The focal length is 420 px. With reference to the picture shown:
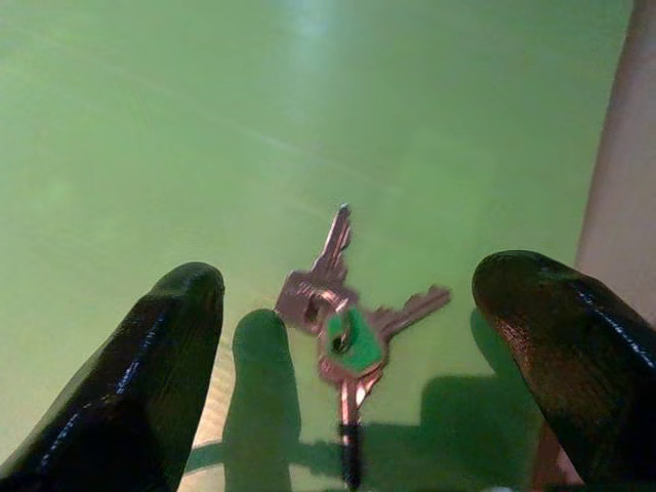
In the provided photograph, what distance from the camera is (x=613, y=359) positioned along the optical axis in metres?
0.063

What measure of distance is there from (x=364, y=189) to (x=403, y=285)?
39mm

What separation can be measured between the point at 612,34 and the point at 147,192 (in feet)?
0.758

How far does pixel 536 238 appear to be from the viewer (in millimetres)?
147

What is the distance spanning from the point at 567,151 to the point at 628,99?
0.040m

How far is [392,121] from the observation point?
16.7 cm

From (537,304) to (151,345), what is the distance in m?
0.070

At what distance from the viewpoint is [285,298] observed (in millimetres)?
128

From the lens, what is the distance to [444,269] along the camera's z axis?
0.137 meters

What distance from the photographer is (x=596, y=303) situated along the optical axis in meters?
0.069

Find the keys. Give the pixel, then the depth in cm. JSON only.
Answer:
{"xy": [343, 313], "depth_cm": 12.7}

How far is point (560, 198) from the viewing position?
157mm

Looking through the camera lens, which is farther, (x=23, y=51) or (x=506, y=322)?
(x=23, y=51)

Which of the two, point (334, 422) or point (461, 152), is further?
point (461, 152)

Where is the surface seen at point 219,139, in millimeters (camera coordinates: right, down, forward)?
(-41, -39, 156)

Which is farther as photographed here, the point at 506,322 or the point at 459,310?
the point at 459,310

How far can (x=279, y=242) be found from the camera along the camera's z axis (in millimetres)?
138

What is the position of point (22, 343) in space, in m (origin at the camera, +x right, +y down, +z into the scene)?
(-0.087, 0.029, 0.118)
